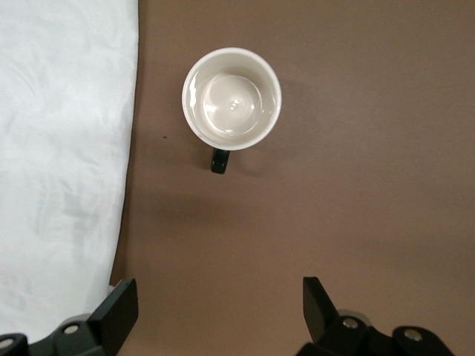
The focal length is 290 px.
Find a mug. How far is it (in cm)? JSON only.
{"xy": [232, 98], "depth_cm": 35.1}
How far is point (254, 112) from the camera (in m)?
0.35
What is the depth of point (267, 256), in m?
0.39
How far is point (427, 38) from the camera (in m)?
0.33
